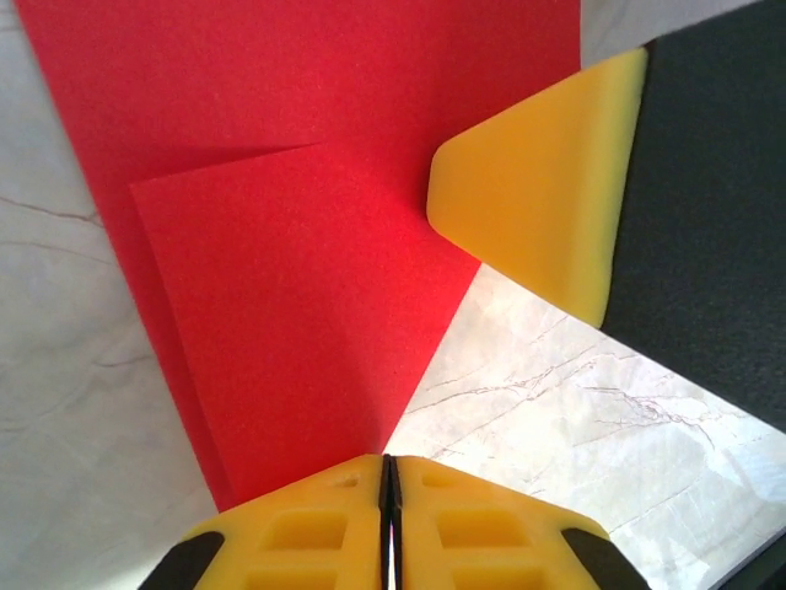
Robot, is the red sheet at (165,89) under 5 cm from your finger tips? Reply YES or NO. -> NO
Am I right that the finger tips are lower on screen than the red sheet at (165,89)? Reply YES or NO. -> YES
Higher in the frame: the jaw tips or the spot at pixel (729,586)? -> the jaw tips
